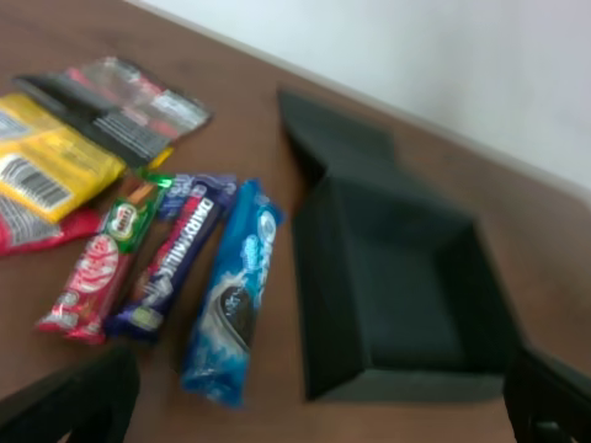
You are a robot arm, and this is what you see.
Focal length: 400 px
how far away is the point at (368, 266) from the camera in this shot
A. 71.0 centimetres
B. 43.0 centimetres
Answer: B
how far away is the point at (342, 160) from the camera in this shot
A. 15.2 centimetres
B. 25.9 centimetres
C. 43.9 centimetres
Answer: C
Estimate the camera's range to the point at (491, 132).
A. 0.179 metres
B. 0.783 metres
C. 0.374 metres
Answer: B
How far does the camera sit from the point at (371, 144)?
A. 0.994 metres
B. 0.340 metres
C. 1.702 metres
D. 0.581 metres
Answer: D
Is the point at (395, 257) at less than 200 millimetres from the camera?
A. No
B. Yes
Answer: A
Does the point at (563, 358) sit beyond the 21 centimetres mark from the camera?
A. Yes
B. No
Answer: A
